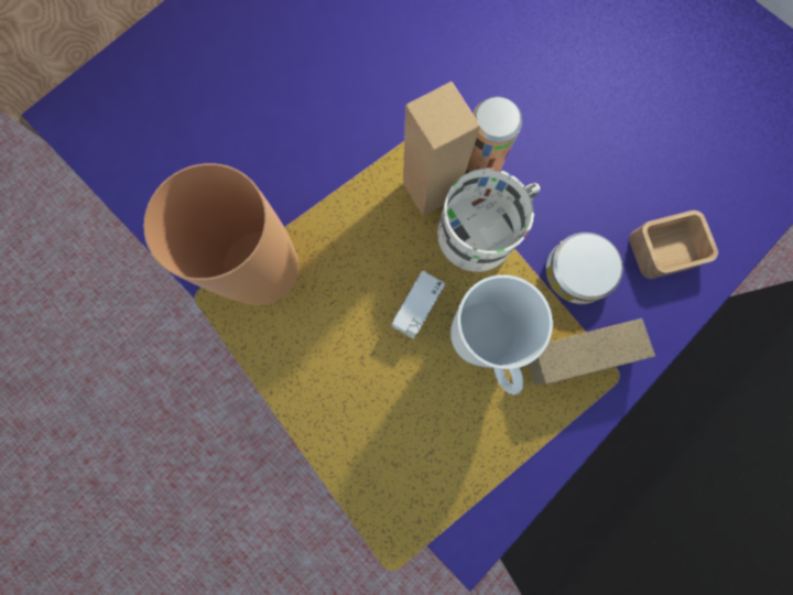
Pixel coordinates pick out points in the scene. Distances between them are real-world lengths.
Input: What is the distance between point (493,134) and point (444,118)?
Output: 0.072 meters
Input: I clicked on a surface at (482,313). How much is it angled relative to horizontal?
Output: 0°
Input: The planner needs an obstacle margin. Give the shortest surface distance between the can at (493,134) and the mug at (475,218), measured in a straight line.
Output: 0.010 meters
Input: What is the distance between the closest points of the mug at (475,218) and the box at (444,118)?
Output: 0.005 meters
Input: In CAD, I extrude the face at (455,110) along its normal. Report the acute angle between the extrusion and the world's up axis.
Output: 0°
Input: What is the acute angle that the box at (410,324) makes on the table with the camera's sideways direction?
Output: 60°
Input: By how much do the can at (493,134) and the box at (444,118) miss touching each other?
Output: 0.016 meters
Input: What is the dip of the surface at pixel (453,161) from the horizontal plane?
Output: 90°
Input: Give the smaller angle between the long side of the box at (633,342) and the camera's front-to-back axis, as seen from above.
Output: 76°
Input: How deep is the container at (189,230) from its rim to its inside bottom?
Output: 0.171 meters
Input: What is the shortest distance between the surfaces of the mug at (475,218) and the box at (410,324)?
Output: 0.034 meters
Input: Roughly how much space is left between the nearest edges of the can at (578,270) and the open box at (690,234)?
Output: 0.036 meters
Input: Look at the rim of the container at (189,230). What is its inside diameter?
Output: 0.108 meters
